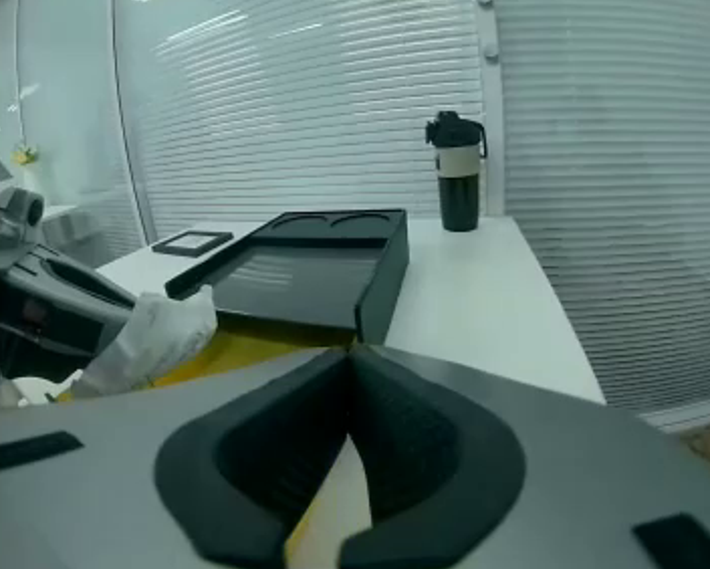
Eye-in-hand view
Please tell me the depth of the wad at (x=158, y=331) as seen from the camera. Use a full sentence. As far as I can tell, the wad at (x=158, y=331) is 16.3 cm from the camera.
does the camera sit more than 90 cm from the surface at (x=406, y=33) no
How far from the camera would you say the surface at (x=505, y=21) is? Use a full sentence. The camera's distance to the surface at (x=505, y=21) comes out to 38.1 cm.
